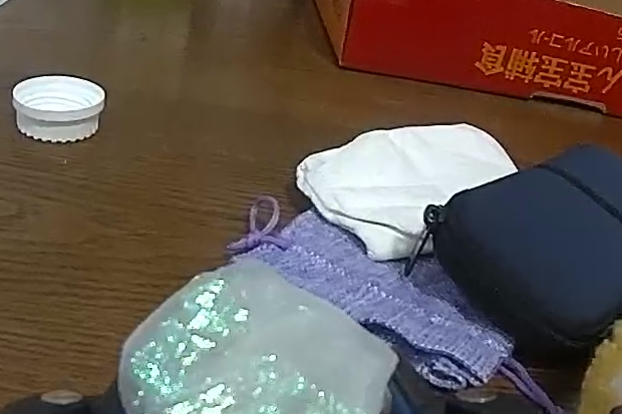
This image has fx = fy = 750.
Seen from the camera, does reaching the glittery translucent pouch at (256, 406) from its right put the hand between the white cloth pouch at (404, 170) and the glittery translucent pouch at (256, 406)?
yes
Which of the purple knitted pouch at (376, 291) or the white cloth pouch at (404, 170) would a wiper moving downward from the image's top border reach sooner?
the white cloth pouch
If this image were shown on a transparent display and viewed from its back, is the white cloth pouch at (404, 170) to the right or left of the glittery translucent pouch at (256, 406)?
left
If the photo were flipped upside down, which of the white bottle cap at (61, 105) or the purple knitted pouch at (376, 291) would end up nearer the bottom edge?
the white bottle cap
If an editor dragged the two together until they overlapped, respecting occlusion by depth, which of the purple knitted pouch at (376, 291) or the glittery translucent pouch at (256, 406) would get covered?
the purple knitted pouch
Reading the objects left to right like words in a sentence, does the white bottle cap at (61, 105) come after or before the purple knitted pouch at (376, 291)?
before
